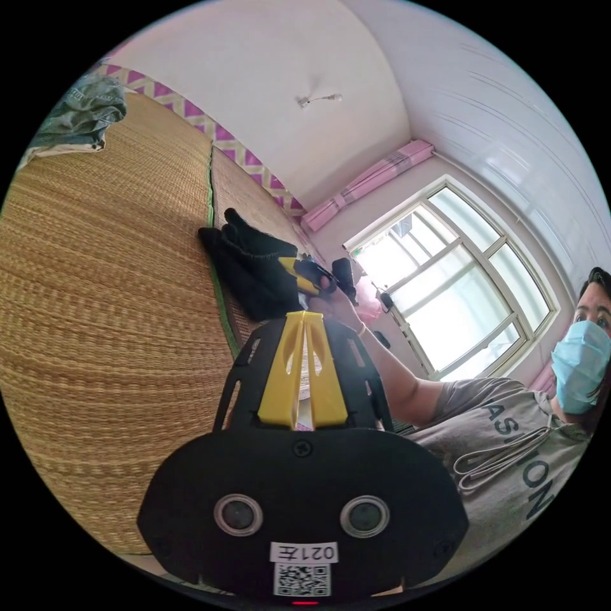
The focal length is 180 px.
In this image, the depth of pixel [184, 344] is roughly 10.3 in.
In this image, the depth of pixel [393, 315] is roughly 97.6 in.
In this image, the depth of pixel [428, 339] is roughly 91.8 in.
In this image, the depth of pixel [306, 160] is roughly 93.0 in.
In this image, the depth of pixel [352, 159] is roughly 99.8 in.
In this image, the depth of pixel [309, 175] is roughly 103.7 in.
